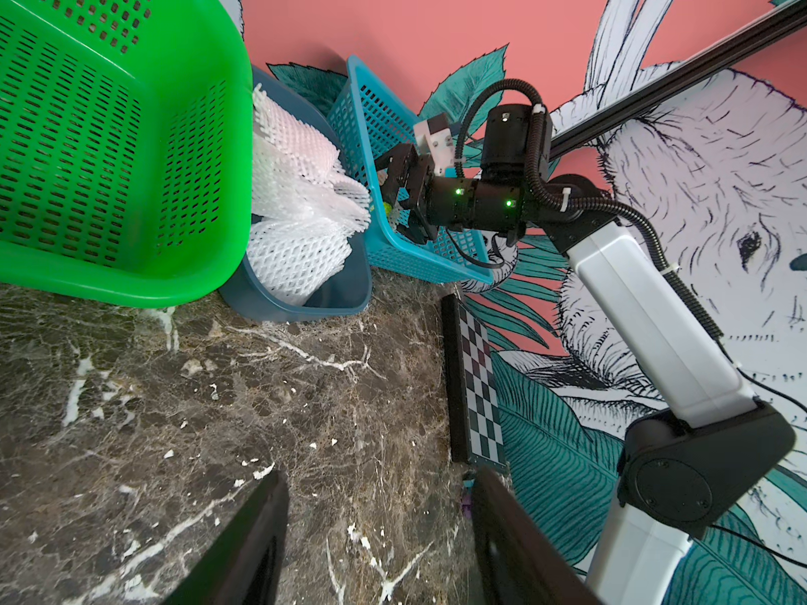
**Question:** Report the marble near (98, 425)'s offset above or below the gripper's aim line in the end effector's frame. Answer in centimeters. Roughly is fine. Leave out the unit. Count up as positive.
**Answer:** -8

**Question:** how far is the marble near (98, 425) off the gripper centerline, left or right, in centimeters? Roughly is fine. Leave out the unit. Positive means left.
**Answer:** +18

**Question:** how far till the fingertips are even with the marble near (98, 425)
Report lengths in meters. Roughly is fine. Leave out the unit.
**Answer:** 0.09

